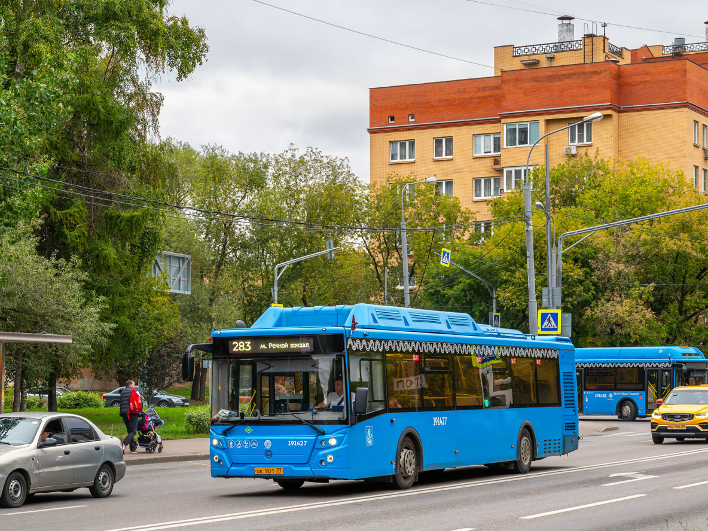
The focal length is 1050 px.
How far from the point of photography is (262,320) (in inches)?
682

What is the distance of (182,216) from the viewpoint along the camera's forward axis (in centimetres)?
6307

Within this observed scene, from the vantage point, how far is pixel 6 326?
3057 centimetres

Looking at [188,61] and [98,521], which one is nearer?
[98,521]

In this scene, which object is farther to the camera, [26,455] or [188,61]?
[188,61]

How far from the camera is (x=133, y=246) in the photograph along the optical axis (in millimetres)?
36442

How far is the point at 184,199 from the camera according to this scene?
72.5 m

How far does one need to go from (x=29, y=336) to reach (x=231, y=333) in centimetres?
826

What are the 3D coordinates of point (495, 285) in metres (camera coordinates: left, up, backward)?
(-8.20, -1.16, -60.42)

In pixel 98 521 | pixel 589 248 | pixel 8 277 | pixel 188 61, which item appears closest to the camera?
pixel 98 521

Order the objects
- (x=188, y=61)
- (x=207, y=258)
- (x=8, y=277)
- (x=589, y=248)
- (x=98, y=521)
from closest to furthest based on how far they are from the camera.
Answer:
(x=98, y=521) → (x=8, y=277) → (x=188, y=61) → (x=589, y=248) → (x=207, y=258)

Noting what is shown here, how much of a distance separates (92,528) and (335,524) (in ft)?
9.54

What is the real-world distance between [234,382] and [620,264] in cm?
3955

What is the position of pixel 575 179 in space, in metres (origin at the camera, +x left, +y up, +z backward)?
(-13.23, 5.13, -62.15)

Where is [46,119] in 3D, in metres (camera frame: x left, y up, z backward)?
(7.33, 3.49, -25.14)

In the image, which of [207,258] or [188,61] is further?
[207,258]

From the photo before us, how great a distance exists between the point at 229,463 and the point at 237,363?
62.8 inches

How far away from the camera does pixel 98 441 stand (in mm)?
17291

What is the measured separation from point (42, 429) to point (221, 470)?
2831mm

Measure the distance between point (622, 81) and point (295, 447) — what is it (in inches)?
2374

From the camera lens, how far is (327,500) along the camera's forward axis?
15875mm

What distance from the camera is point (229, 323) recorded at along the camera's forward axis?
6616 cm

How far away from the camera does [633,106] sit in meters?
70.5
